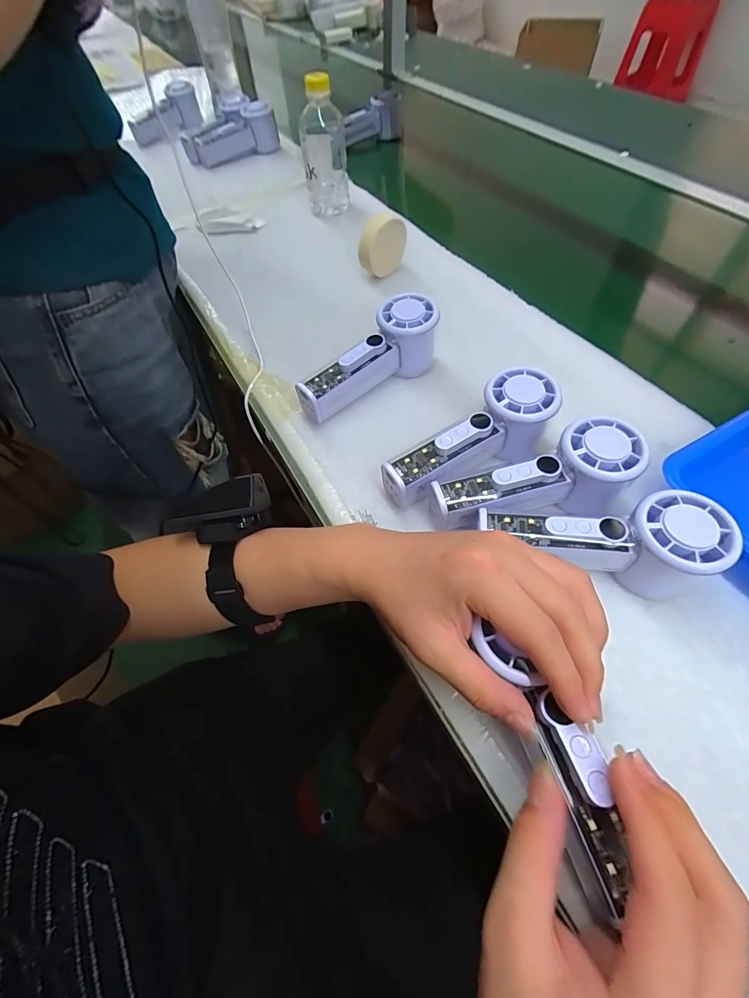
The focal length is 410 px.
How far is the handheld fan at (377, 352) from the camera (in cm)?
38.5
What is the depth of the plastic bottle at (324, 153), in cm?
56.5
